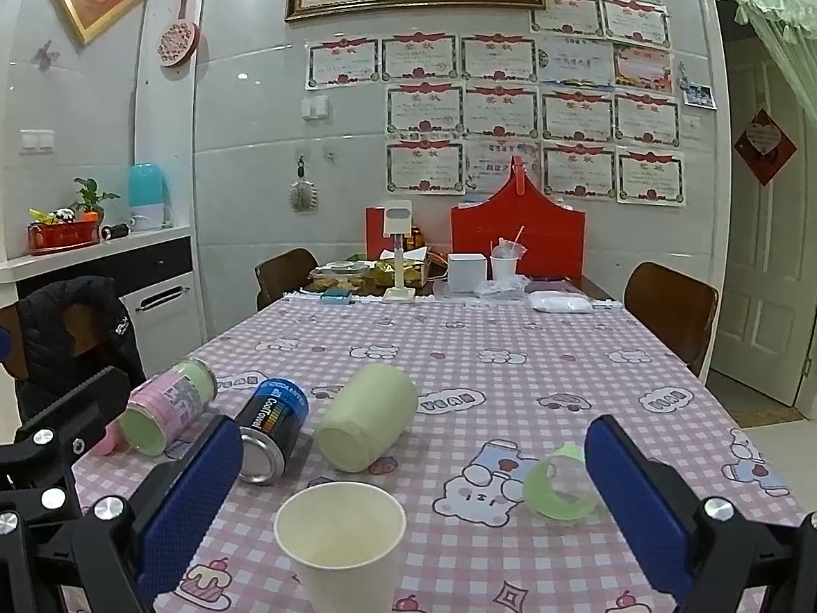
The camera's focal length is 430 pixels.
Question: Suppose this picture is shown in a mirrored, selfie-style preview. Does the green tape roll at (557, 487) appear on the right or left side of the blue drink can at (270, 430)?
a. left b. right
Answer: a. left

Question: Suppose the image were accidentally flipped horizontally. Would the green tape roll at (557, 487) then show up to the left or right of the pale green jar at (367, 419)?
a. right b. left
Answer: b. left

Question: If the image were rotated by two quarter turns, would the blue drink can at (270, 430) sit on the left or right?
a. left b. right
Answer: b. right

